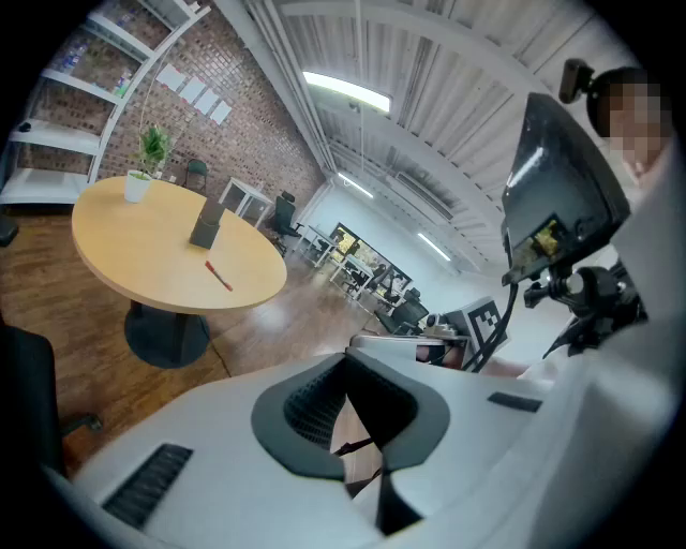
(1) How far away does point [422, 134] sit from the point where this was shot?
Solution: 1.7 m
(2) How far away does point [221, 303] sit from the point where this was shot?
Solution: 0.4 m
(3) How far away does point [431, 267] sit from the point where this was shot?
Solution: 4.3 m
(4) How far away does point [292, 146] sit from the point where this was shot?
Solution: 2.9 m
